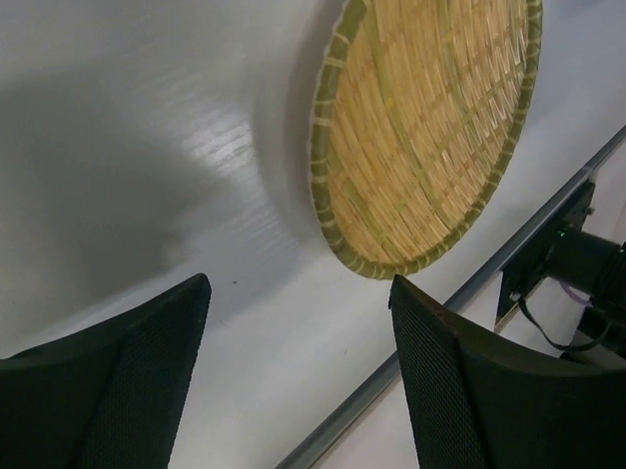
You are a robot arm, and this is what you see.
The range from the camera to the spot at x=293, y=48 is 15 cm.
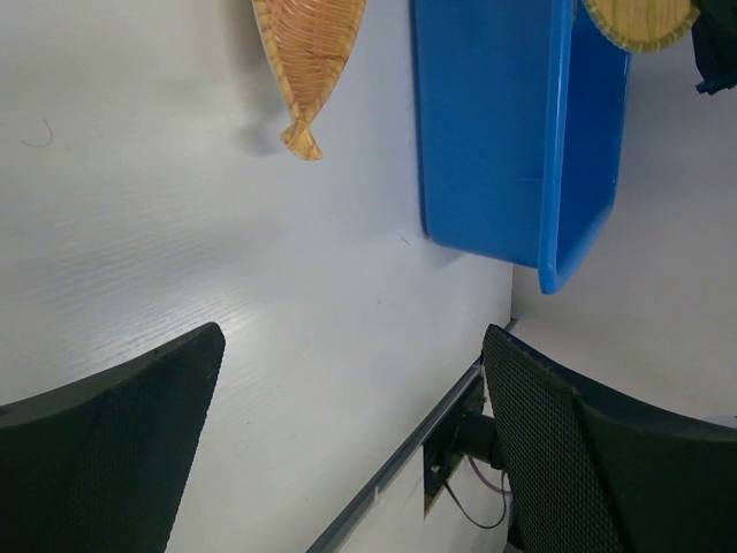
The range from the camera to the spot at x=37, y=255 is 20 cm.
